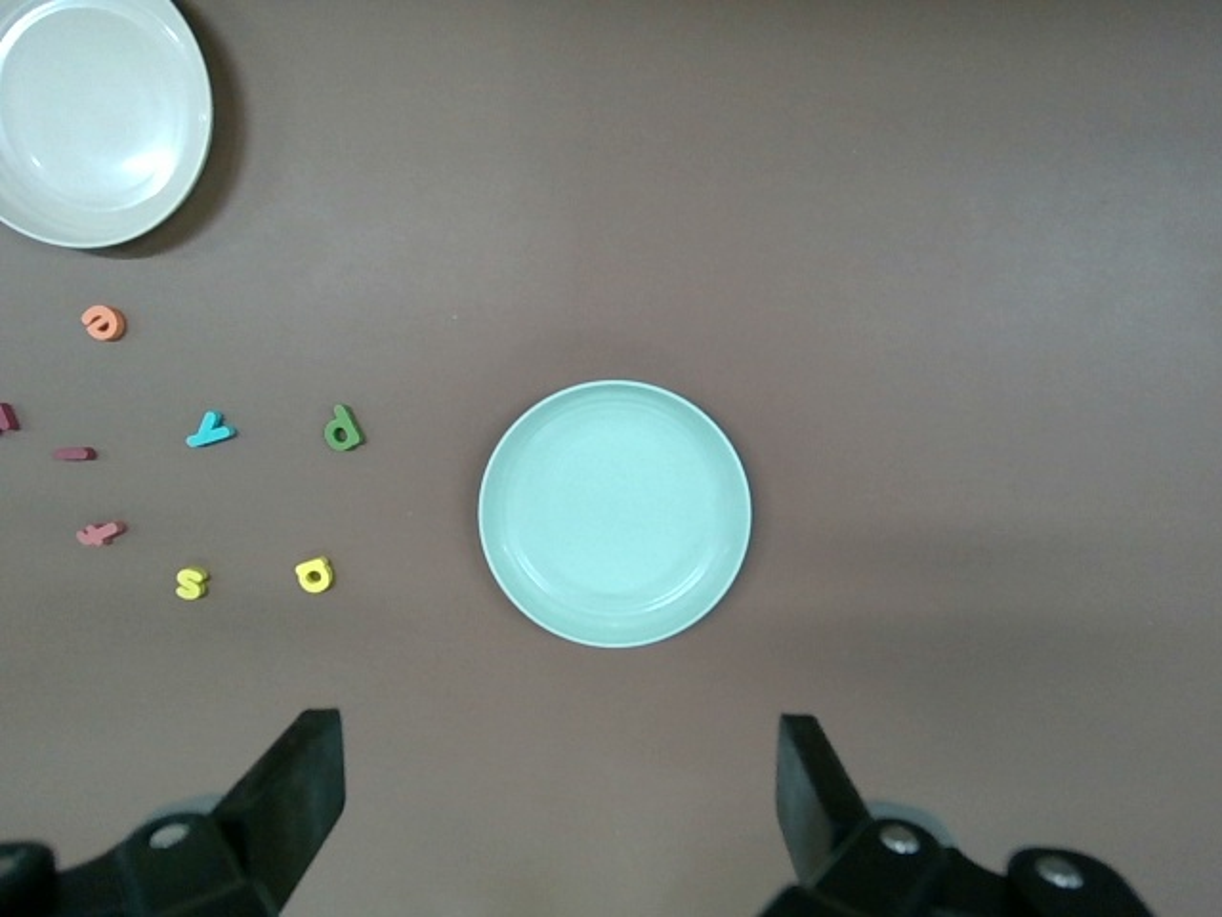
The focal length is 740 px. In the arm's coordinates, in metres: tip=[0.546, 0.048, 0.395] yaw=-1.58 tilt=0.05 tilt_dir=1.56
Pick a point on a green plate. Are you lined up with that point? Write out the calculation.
Green plate: pixel (613, 495)
Going straight down, the gripper lands at: (620, 480)
Error right in the image ≈ -0.005 m
Error up in the image ≈ -0.011 m
Image right, in the arm's axes = (cos(yaw), sin(yaw)) = (cos(-1.58), sin(-1.58)) = (-0.009, -1.000)
Image up, in the arm's axes = (-sin(yaw), cos(yaw)) = (1.000, -0.009)
Move = error right × image right + error up × image up = -0.005 × (-0.009, -1.000) + (-0.011) × (1.000, -0.009) = (-0.011, 0.005) m
Target = tip + move = (0.546, 0.048) + (-0.011, 0.005) = (0.535, 0.053) m
Distance to move = √((-0.011)² + 0.005²) = 0.012 m
Lined up (within 0.02 m)? 0.012 < 0.02, so yes
